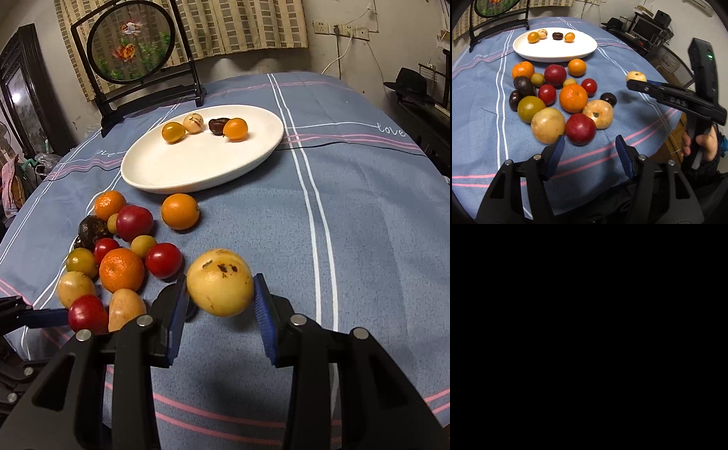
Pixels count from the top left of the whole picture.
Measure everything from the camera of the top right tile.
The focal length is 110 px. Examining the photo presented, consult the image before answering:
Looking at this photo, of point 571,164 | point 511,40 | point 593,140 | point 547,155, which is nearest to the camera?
point 547,155

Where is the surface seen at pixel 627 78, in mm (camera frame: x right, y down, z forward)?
(66, -54, 170)

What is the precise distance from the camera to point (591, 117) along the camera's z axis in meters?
0.146

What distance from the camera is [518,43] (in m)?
0.211

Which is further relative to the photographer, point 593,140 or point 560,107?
point 560,107

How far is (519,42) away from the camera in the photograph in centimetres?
21.7

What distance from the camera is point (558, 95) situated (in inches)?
6.95

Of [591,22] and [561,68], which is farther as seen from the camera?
[591,22]

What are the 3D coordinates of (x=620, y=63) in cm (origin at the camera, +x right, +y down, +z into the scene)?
(9.6, -14.6, 30.1)

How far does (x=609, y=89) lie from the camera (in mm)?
221

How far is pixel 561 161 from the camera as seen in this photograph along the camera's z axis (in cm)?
11.6

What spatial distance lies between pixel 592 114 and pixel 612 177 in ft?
0.304

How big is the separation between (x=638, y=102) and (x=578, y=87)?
143 mm

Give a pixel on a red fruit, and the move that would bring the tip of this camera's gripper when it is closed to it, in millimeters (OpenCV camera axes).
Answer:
(580, 129), offset (-10, -13, -15)

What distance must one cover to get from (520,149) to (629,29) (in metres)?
1.823

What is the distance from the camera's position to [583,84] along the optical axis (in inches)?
7.12

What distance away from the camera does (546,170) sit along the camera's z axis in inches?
2.48

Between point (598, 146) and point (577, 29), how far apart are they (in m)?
0.510
